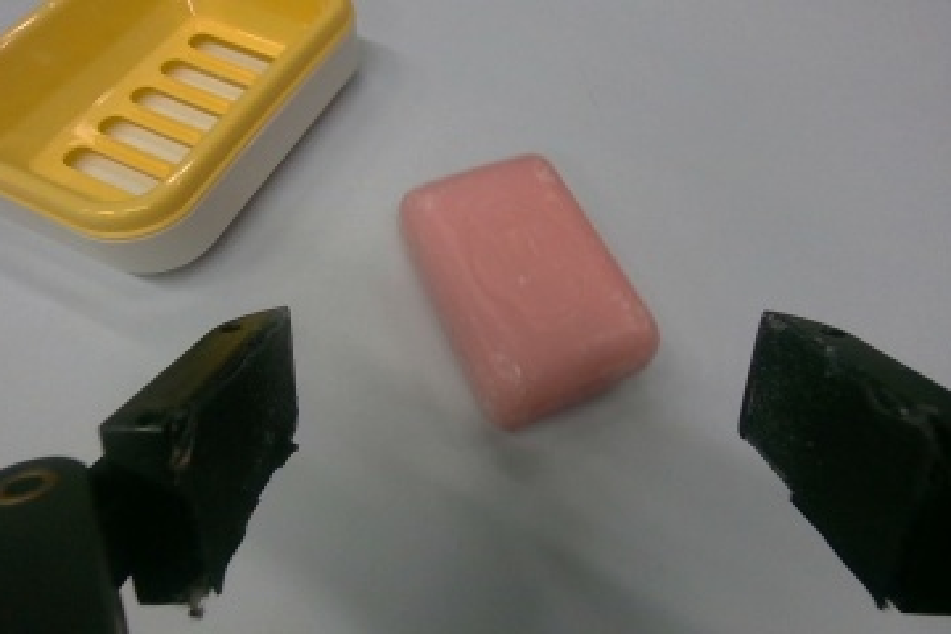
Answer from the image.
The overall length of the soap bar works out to 79 millimetres.
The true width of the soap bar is 55 millimetres.
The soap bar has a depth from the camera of 162 millimetres.
